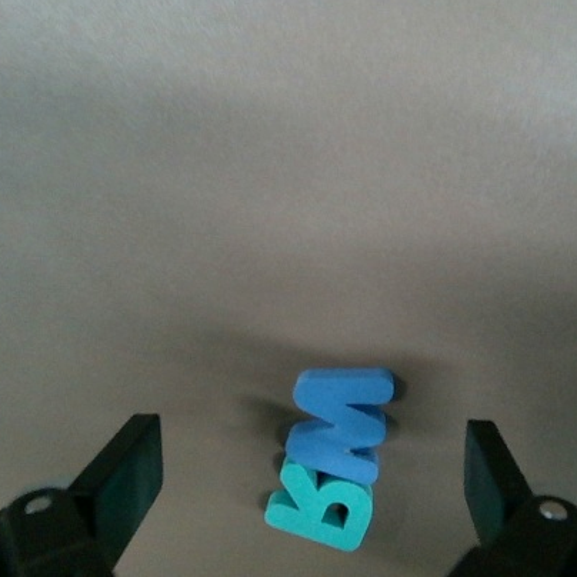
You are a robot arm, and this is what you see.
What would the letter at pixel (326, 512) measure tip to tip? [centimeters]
Maybe 3.4 cm.
